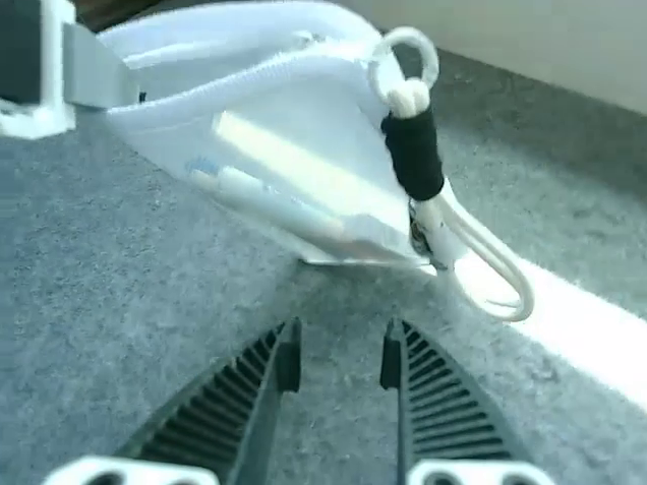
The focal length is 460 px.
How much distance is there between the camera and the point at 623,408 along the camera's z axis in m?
0.256

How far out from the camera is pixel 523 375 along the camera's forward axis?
0.275m

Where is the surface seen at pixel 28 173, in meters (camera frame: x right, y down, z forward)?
(-0.281, -0.066, 0.448)

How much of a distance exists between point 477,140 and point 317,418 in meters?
0.268

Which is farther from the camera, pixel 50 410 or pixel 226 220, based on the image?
pixel 226 220

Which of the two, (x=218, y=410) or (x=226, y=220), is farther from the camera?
(x=226, y=220)

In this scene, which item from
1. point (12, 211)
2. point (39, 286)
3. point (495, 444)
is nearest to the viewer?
point (495, 444)

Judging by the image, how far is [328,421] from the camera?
27.4cm

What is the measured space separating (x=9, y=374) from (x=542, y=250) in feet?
1.257

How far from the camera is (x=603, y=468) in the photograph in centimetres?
24.0

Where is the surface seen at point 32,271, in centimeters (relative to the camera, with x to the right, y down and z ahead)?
(-23.2, 2.4, 37.3)

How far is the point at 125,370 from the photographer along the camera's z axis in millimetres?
311

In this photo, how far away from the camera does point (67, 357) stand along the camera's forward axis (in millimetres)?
323

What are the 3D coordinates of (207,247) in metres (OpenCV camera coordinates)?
(-0.092, 0.004, 0.364)

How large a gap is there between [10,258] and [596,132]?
1.648 ft

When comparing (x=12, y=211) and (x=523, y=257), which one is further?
(x=12, y=211)

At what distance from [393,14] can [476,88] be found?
135 mm

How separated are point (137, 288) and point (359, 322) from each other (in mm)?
170

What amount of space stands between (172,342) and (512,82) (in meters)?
0.381

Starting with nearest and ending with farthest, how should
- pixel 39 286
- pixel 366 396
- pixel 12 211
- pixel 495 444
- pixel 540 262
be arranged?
1. pixel 495 444
2. pixel 366 396
3. pixel 540 262
4. pixel 39 286
5. pixel 12 211

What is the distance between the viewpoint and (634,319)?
0.286 meters

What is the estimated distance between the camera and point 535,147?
385mm

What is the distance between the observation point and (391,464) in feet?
0.839
